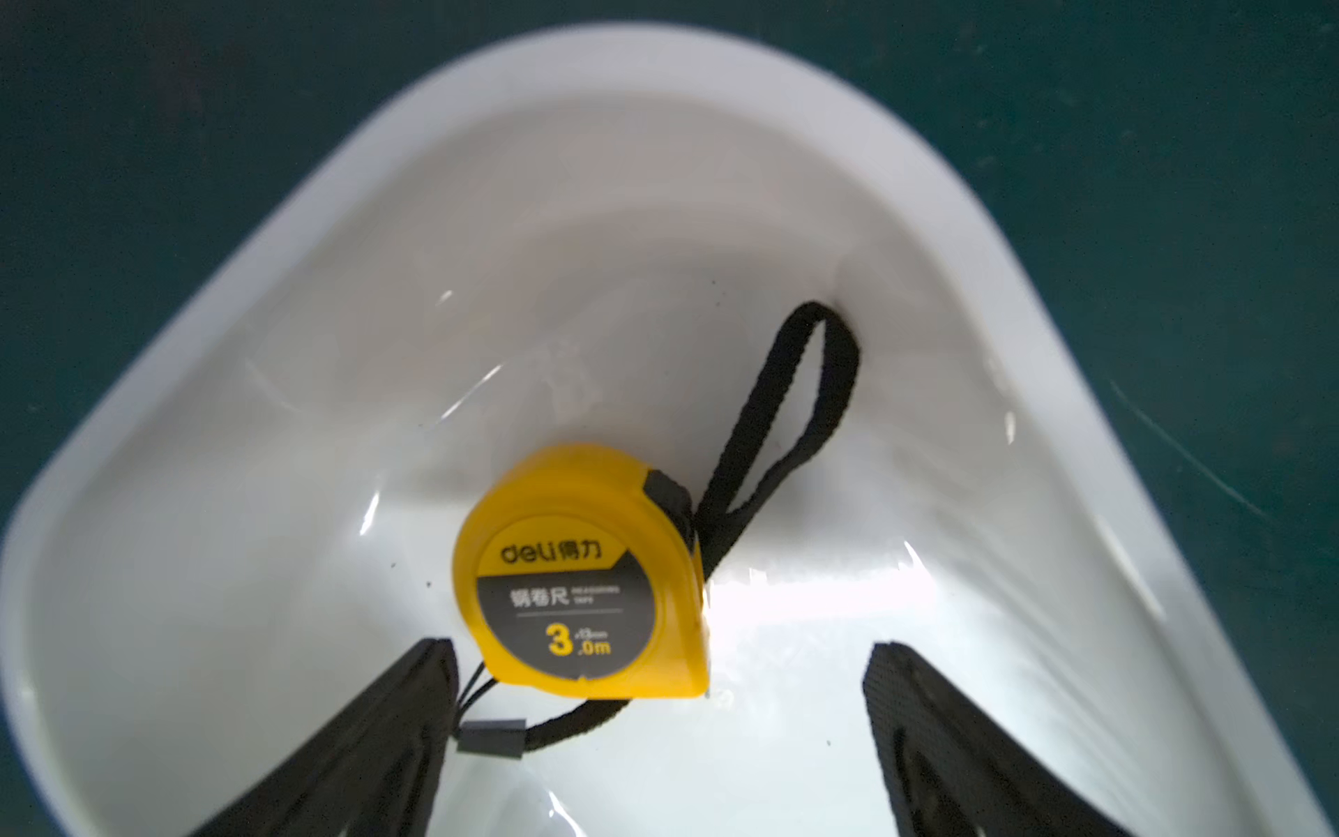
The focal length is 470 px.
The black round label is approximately 24 mm in width.
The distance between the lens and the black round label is 102 mm.
